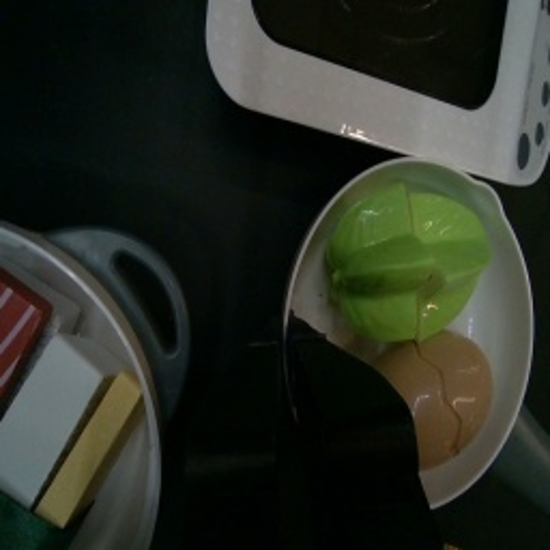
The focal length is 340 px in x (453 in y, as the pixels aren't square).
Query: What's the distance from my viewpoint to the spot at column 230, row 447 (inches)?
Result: about 2.8 inches
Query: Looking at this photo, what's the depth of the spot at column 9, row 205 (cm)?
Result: about 13.0 centimeters
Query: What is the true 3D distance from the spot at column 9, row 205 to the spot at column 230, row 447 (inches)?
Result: about 4.8 inches
